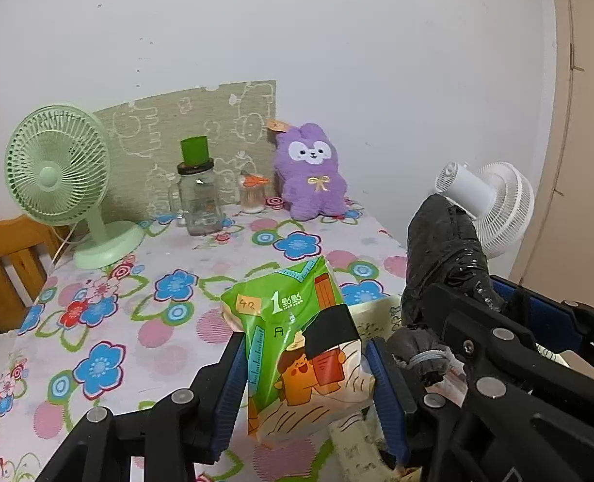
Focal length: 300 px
Could you estimate how far the spot at pixel [74, 292] is from the camera? A rough figure will do. Reply in plain English.
About 17in from the camera.
Can you tell how far the spot at pixel [525, 264] is from the camera? A rough figure will do. Reply in plain English.
I'd say 41in.
Estimate depth: the spot at pixel [181, 398]. A rough figure will do. Reply in plain English.
Looks like 3in.
what is distance of the spot at pixel [358, 127] to the camera
A rough figure will do. Reply in plain English.
About 28in.
The spot at pixel [527, 191] — depth? A rough figure will do. Reply in plain English.
That's 23in.
